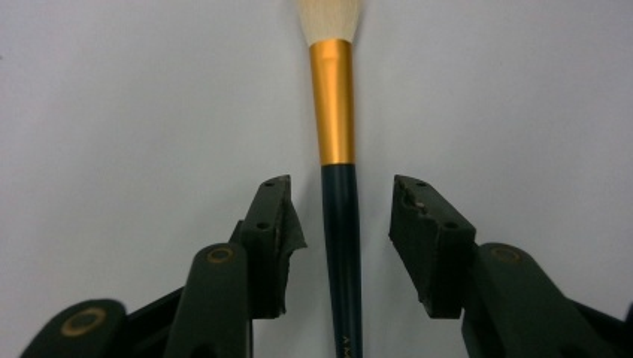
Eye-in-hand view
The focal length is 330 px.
[request] What's the gold ferrule's width? Tell me briefly.
[reply] A grasp on the gold ferrule requires a jaw opening of about 14 mm.
